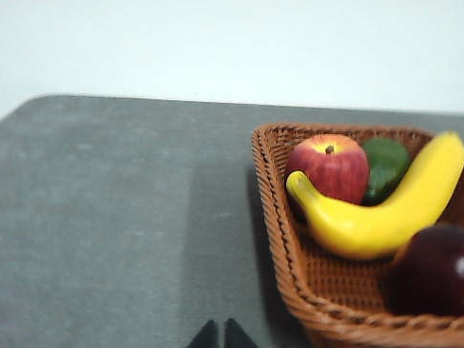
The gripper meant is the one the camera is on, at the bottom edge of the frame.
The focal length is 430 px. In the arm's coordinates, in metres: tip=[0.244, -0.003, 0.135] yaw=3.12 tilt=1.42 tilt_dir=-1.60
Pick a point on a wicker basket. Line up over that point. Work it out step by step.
Wicker basket: at (367, 332)
Spot straight below the gripper: below the picture
Offset right in the picture: about 0.072 m
Offset up in the picture: about 0.064 m
Picture right, in the arm's axes = (cos(yaw), sin(yaw)) = (cos(3.12), sin(3.12)) = (-1.000, 0.022)
Picture up, in the arm's axes = (-sin(yaw), cos(yaw)) = (-0.022, -1.000)
Move = offset right * picture right + offset up * picture up = 0.072 * (-1.000, 0.022) + 0.064 * (-0.022, -1.000) = (-0.073, -0.062) m
Goal = tip + move = (0.244, -0.003) + (-0.073, -0.062) = (0.171, -0.065) m
Distance to move = sqrt((-0.073)^2 + (-0.062)^2) = 0.096 m
Lined up before moving (within 0.02 m)? 0.096 >= 0.02, so no
